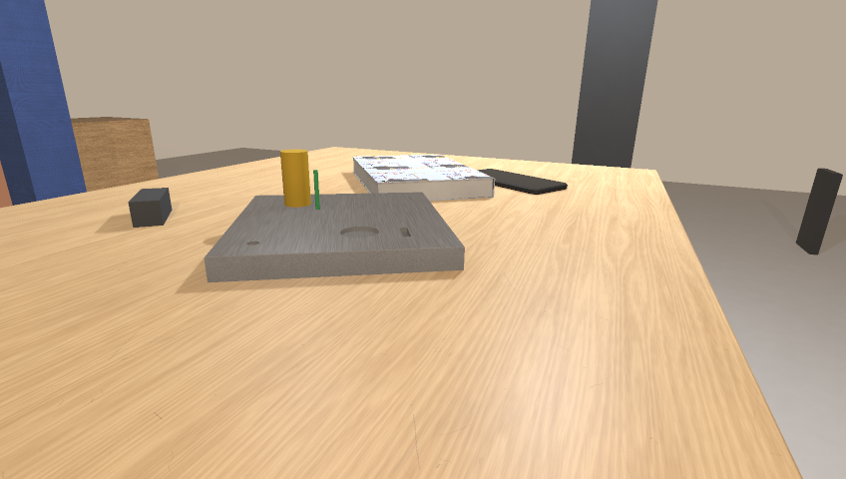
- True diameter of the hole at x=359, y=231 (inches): 1.3
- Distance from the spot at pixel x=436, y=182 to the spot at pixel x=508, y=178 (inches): 6.5
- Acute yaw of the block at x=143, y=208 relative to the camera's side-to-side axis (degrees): 69
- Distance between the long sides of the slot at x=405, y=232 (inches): 0.3
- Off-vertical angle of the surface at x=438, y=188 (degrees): 0
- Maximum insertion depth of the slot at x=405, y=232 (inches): 0.2
